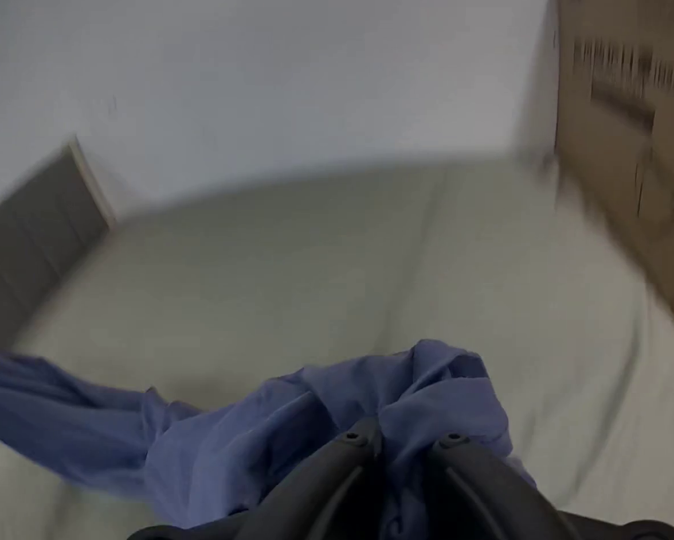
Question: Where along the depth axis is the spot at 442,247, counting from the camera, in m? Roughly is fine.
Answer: about 0.46 metres

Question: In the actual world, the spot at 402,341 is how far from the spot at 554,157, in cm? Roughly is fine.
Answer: about 64 centimetres

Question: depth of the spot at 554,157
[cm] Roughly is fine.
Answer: about 63 centimetres

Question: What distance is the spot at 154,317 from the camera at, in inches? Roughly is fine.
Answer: about 20 inches

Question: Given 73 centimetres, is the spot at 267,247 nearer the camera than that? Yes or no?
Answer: yes

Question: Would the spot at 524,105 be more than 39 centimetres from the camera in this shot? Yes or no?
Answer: yes

